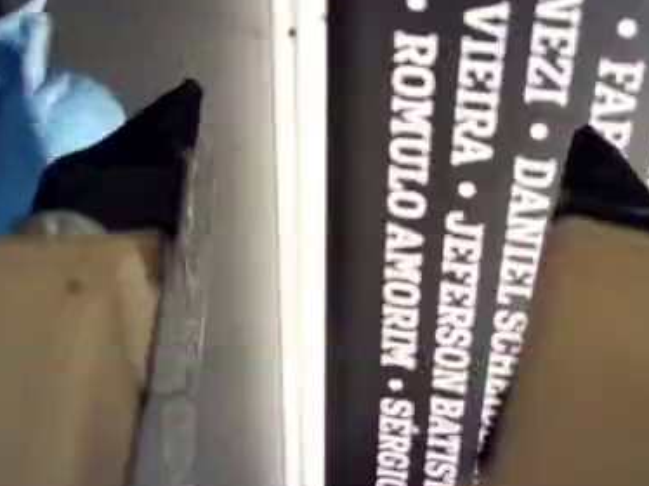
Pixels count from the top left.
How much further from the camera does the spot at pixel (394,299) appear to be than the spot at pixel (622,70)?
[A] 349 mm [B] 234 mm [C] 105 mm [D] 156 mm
D
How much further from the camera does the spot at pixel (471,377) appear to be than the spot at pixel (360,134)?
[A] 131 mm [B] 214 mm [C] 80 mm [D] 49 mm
A
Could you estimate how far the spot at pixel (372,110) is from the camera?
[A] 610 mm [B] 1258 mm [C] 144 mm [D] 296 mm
A
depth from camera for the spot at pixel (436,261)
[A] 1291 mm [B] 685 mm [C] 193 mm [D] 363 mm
B
